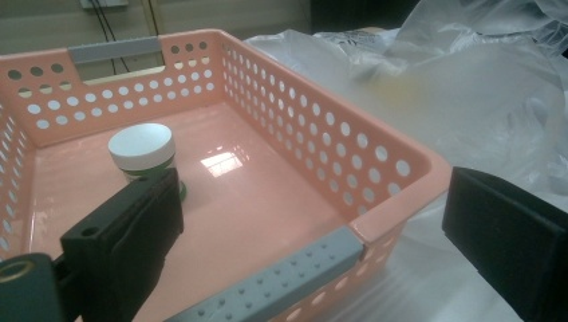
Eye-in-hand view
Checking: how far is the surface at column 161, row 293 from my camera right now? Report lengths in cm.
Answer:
17 cm
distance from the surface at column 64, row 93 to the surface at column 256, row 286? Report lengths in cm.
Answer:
29 cm
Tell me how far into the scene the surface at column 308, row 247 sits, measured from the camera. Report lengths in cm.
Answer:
9 cm
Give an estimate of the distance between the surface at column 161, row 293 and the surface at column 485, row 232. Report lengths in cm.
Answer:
16 cm
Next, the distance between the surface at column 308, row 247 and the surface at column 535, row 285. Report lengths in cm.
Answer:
6 cm
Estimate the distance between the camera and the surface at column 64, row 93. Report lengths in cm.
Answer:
27 cm
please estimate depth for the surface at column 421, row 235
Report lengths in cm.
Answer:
20 cm
